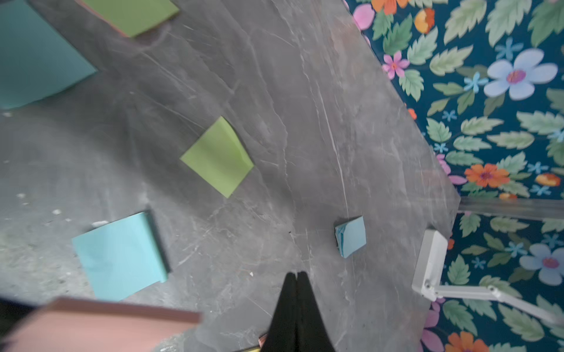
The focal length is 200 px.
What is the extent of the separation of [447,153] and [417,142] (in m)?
0.098

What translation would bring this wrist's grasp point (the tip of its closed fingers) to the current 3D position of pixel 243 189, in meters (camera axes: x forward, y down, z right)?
(0.187, -0.026, -0.067)

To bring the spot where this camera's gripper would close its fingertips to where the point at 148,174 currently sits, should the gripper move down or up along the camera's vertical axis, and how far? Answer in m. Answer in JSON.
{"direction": "up", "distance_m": 0.047}

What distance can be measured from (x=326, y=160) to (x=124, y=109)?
0.292 metres

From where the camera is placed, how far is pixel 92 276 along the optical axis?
0.199 metres

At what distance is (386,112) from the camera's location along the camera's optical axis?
0.460m

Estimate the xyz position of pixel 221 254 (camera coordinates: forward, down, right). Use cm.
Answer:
(26.2, 10.3, -9.2)

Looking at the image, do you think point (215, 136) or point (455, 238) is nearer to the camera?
point (215, 136)

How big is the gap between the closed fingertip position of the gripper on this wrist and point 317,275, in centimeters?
27.1

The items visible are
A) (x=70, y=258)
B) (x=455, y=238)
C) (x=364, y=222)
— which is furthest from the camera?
(x=455, y=238)

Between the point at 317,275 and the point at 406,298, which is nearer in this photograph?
the point at 317,275

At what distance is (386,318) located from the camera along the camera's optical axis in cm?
41.5

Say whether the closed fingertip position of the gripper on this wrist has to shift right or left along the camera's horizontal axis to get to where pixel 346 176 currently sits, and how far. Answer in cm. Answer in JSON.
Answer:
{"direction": "right", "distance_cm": 10.6}

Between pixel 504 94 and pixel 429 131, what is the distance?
15.0cm

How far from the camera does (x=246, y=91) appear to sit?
0.293 meters

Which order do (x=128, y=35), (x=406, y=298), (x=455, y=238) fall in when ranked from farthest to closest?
1. (x=455, y=238)
2. (x=406, y=298)
3. (x=128, y=35)

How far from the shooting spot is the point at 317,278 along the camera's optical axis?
13.25 inches

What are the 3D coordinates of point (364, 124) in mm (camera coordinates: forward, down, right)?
(418, -93, 154)

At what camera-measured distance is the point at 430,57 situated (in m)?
0.410

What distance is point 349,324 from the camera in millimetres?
364

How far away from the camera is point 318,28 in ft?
1.220

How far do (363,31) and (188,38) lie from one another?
14.46 inches

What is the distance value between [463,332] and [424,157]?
16.05 inches

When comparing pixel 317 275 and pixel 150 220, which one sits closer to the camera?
pixel 150 220

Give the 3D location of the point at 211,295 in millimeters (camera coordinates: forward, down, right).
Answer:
(253, 149, -101)

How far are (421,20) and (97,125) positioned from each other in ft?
1.750

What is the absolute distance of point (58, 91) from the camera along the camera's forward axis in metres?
0.195
